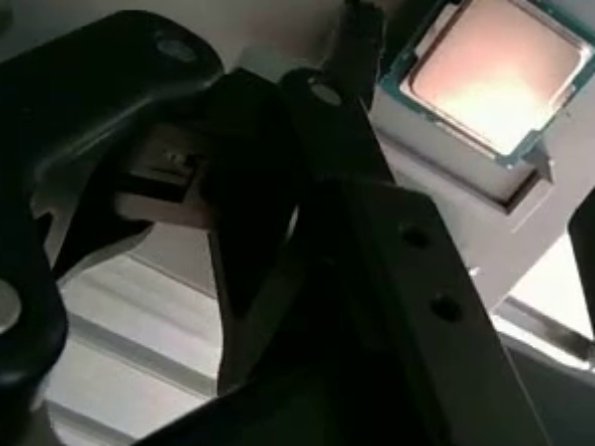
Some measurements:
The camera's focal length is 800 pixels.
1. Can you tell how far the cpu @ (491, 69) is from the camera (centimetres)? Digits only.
16
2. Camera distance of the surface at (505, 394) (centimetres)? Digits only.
7
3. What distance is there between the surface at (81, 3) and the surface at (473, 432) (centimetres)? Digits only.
15
